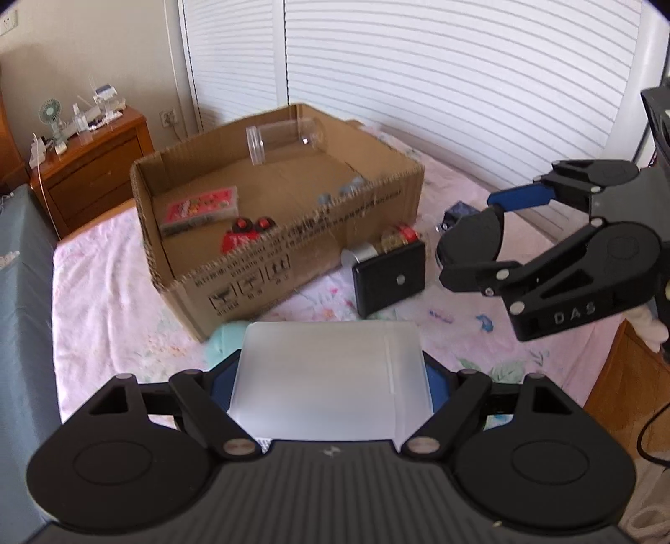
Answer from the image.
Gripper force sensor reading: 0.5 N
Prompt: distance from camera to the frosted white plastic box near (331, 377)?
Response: About 4.8 inches.

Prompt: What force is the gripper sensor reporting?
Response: The gripper force sensor reports 0.5 N.

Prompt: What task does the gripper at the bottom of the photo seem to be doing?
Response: Picking up or moving a plastic box

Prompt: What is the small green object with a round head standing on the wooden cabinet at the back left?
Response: A small fan

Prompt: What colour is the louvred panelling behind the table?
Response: White

